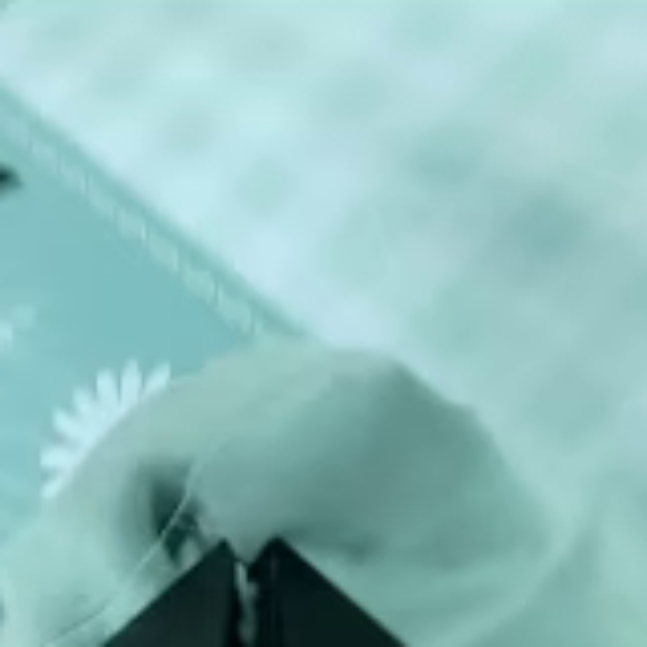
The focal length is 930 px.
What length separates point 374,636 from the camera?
0.466 ft

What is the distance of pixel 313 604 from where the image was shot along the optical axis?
154 mm

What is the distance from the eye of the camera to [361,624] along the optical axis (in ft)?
0.481

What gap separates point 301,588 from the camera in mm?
162
